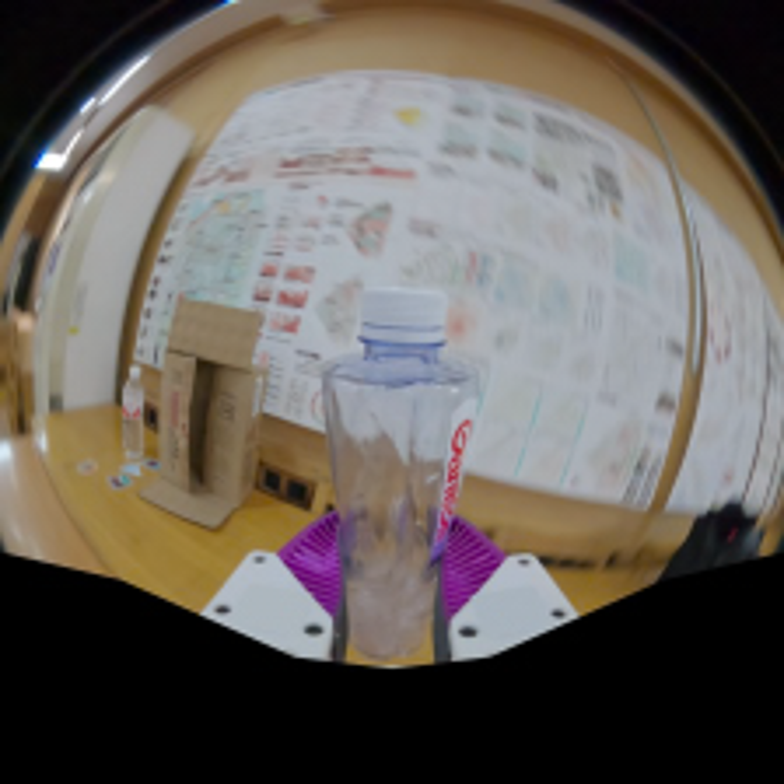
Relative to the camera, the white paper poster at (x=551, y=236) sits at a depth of 56.8 centimeters.
